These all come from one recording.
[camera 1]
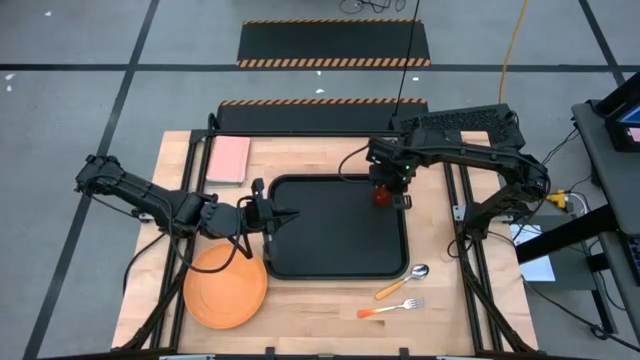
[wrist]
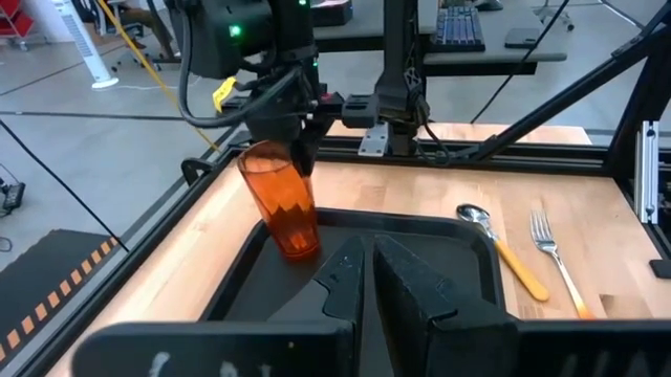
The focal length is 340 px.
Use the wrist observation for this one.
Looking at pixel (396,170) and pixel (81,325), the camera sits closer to pixel (81,325).
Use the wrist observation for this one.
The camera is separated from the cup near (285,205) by 16.9 inches.
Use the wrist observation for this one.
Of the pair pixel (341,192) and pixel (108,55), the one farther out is pixel (108,55).
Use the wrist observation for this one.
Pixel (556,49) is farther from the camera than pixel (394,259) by 30.9 inches.
